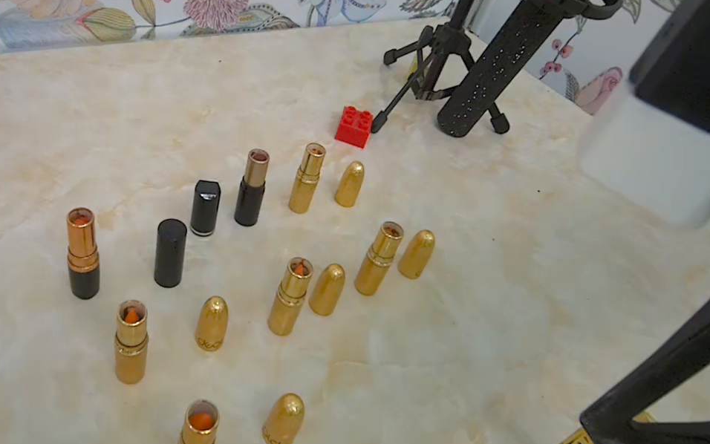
For this image, determine the depth of the spot at pixel <440, 306>. In cm, please. Number only. 41.7
Please tell me whether the spot at pixel <418, 90> or the opened gold lipstick tube at <196, 442> is farther from the camera. spot at pixel <418, 90>
Of the two, the spot at pixel <406, 247> and the spot at pixel <662, 110>, which one is farther back? spot at pixel <406, 247>
Given the spot at pixel <121, 390> and the spot at pixel <214, 236>, return the one closer to the camera. spot at pixel <121, 390>
Less than 71 cm between the lens and the spot at pixel <339, 308>? Yes or no? Yes.
I need the actual distance from the opened gold lipstick tube at <196, 442> to the spot at pixel <121, 390>, not the on-screen one. In cm, please. Number only. 7.9
